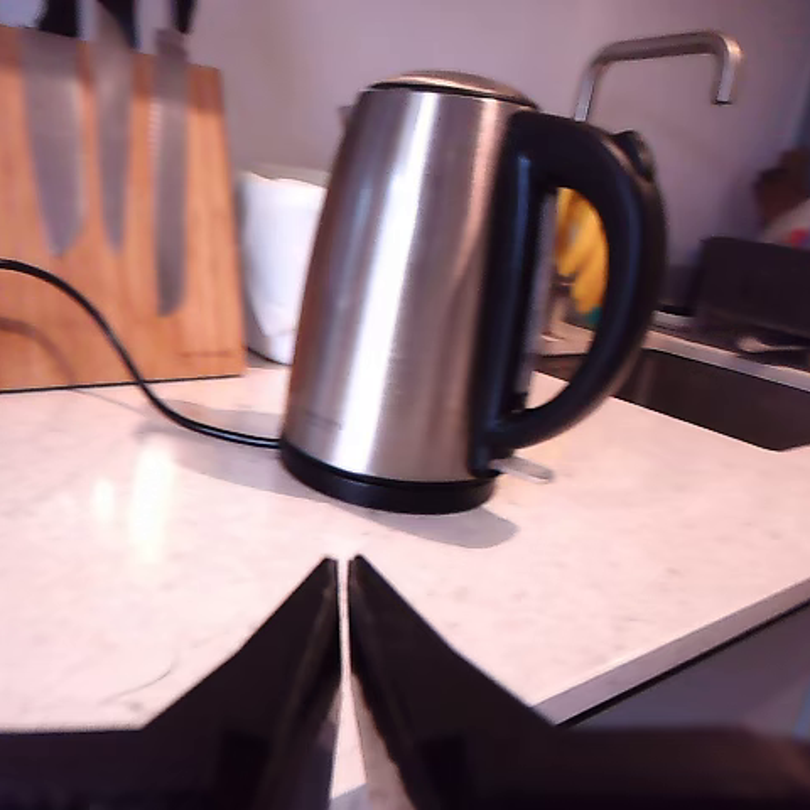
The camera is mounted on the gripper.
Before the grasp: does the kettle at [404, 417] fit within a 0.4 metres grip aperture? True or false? True
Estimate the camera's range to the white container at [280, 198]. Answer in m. 0.697 metres
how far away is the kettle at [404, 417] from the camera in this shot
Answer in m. 0.442 metres
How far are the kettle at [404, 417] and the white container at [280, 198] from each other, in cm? 33.6 centimetres
